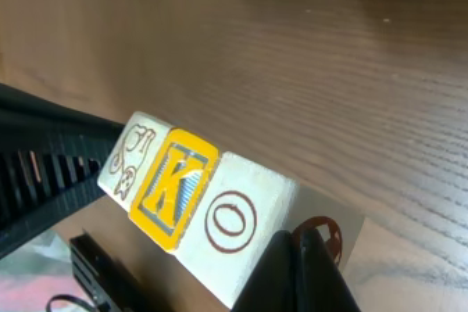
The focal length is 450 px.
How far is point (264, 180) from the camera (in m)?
0.115
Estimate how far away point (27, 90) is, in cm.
78.2
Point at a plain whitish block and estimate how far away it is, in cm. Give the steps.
Pixel: (129, 162)
Opposite edges: (111, 197), (152, 118)
Size in the image = sqrt((152 - 111)^2 + (197 - 118)^2) = 89 px
Physical size: about 2.9 cm
Distance from the camera = focal length * physical size / size in the image = 450 * 2.9 / 89 = 14.7 cm
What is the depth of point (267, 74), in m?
0.286
